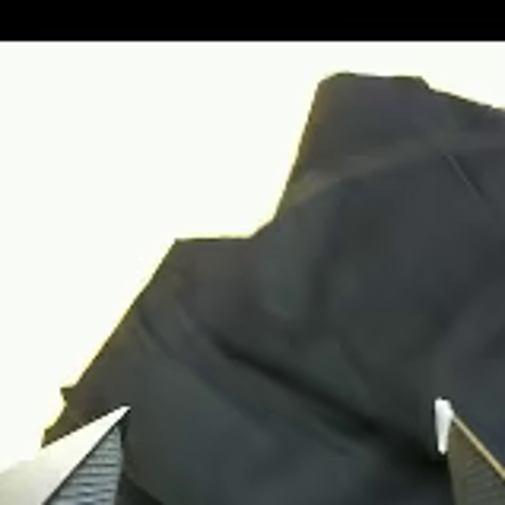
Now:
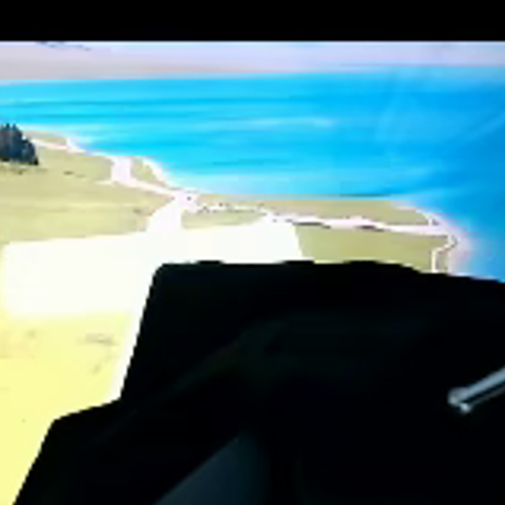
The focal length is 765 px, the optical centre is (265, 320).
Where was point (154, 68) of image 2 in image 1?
out of view
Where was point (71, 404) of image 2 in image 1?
[197, 215]
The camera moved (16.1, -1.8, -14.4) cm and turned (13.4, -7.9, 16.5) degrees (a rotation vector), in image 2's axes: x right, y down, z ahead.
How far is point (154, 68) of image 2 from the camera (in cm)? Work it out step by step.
In image 1: out of view, so can't triangulate
Estimated depth ≈ 66.5 cm
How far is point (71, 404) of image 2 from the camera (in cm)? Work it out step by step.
In image 1: (197, 215)
Lens distortion: small
Corrected for the turn = (197, 215) rotated by (-13.4, 7.9, -16.5) degrees = (301, 401)
Shift in x = 301 − 71 = 230 px
Pixels from centre = 301 − 265 = 36 px
Depth = (focal length × move right − pixels from centre × move ahead) / shift = (765 × 16.1 − 36 × (-14.4)) / 230 = (12316.5 − (-518.4)) / 230 = 12834.9 / 230 = 55.8 cm
